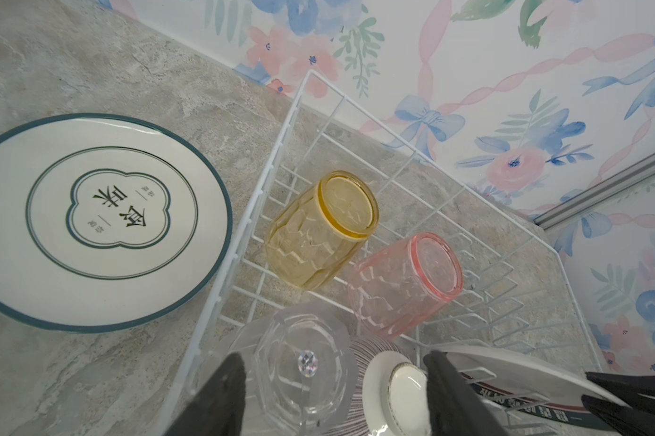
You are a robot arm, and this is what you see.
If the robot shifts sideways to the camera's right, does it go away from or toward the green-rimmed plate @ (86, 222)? Away from.
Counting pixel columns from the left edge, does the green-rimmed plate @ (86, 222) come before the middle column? Yes.
